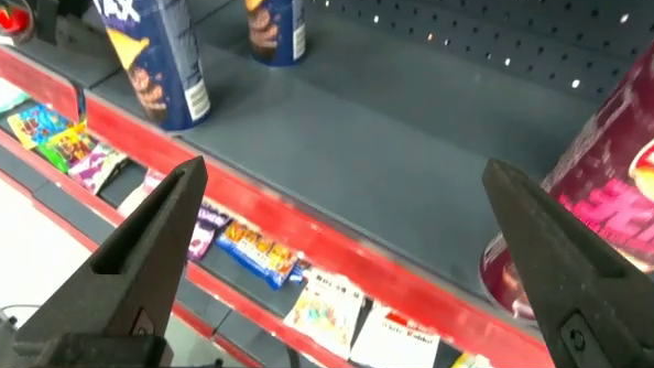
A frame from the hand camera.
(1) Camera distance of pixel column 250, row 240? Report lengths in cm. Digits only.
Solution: 70.5
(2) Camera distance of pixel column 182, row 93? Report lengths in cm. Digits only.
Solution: 31.3
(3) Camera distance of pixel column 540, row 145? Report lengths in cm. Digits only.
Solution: 36.5
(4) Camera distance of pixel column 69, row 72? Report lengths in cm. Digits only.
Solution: 40.7
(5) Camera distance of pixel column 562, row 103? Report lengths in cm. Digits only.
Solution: 41.4
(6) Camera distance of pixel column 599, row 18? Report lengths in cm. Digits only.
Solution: 36.8
